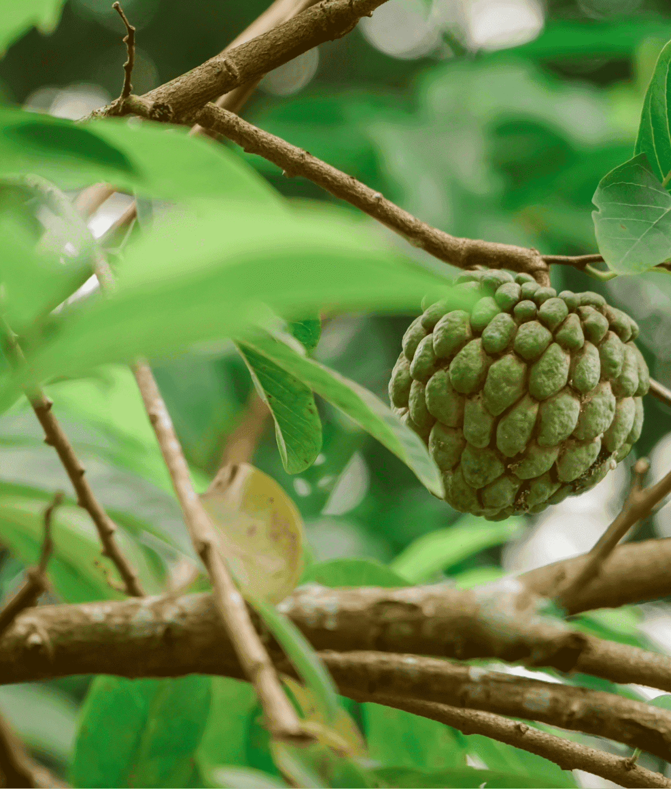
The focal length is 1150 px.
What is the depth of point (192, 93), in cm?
35.8
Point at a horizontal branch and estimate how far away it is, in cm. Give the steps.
Position in the image: (371, 199)
Opposite edges: (197, 114), (548, 281)
Span in pixels = sqrt((548 - 197)**2 + (281 - 114)**2) = 389 px
True span ~ 13.1 cm
Depth = focal length * true span / span in pixels = 1150 * 13.1 / 389 = 38.7 cm
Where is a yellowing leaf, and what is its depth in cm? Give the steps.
Position in the image: (257, 531)
Opposite edges: (230, 466), (283, 597)
Span in pixels = sqrt((283 - 230)**2 + (597 - 466)**2) = 141 px
True span ~ 4.8 cm
Depth = focal length * true span / span in pixels = 1150 * 4.8 / 141 = 39.1 cm
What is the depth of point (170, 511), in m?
0.440
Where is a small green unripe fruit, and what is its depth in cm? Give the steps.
Position in the image: (521, 393)
Opposite edges: (391, 398), (647, 388)
Span in pixels = sqrt((647 - 391)**2 + (398 - 388)**2) = 256 px
True span ~ 9.0 cm
Depth = focal length * true span / span in pixels = 1150 * 9.0 / 256 = 40.4 cm
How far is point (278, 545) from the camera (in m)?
0.386
